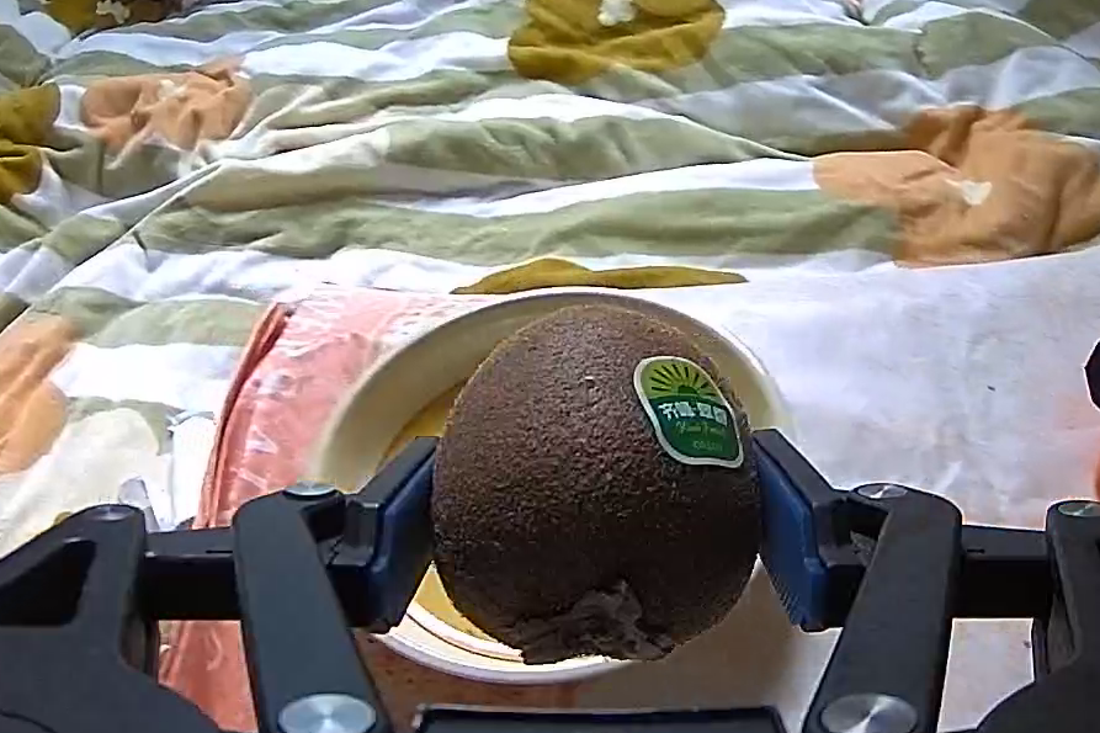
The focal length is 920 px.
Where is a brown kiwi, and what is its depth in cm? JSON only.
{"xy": [574, 534], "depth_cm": 11.3}
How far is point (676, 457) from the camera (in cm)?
11.9
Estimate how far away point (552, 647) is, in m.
0.117
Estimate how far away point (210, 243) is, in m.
0.893
